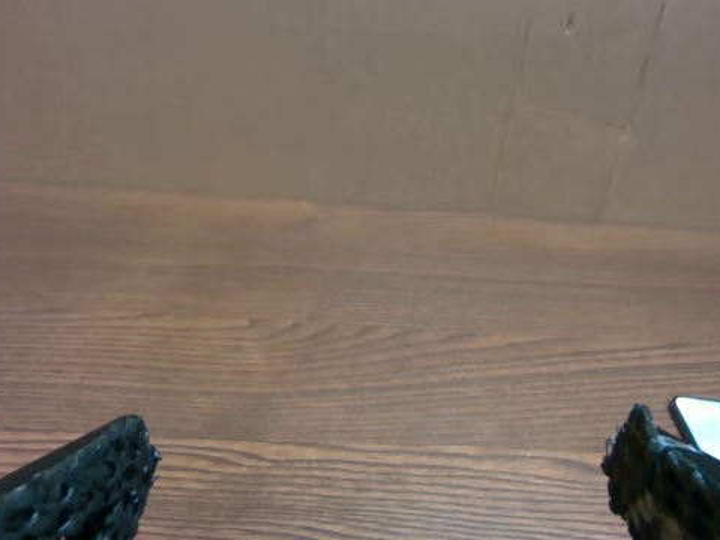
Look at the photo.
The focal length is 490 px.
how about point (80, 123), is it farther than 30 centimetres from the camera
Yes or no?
Yes
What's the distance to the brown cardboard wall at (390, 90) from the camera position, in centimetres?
About 56.3 centimetres
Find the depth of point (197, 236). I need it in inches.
About 20.7 inches
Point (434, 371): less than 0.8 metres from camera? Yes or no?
Yes
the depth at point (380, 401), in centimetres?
About 33.3 centimetres
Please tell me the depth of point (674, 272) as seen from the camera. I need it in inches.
About 20.3 inches
